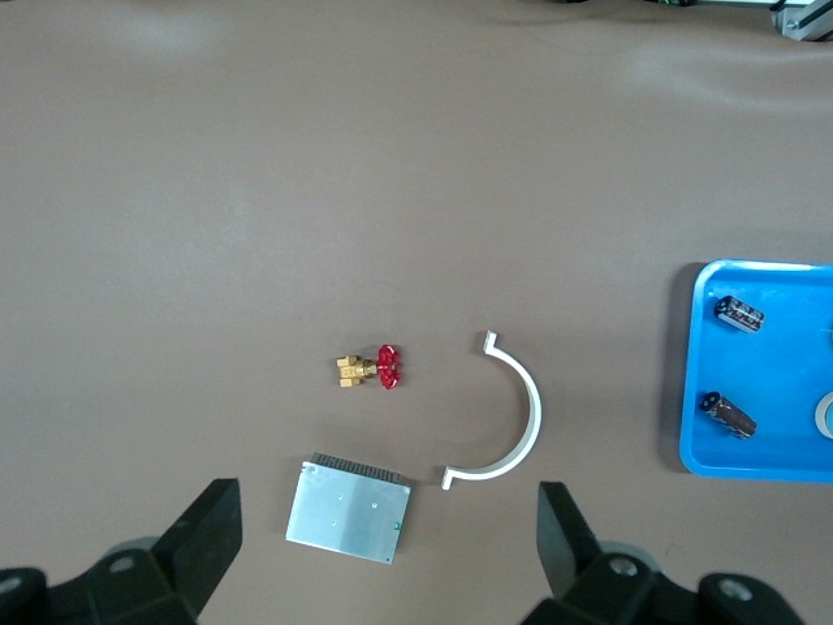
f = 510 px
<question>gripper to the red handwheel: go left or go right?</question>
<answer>Left.</answer>
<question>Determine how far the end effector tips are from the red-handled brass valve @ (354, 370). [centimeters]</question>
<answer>About 43.7 centimetres.</answer>
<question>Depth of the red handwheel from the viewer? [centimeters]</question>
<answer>About 58.2 centimetres.</answer>
